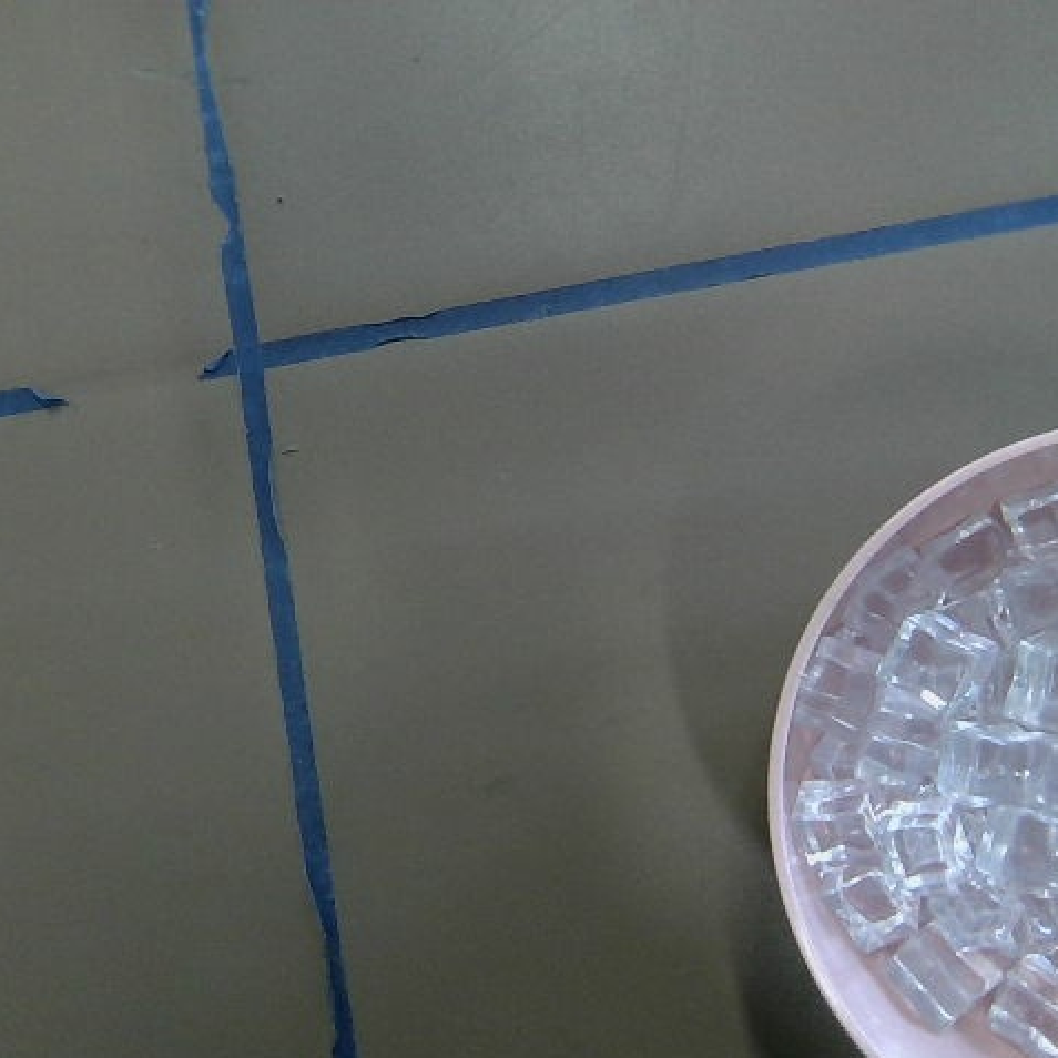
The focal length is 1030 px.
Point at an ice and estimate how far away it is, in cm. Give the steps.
Pixel: (939, 981)
Edge pixels: (907, 939), (973, 1005)
Size in the image = sqrt((973 - 907)**2 + (1005 - 939)**2) = 93 px
True size ~ 2.7 cm
Depth = focal length * true size / size in the image = 1030 * 2.7 / 93 = 29.9 cm
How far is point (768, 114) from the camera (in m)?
0.38
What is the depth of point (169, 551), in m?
0.39
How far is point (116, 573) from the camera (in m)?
0.39
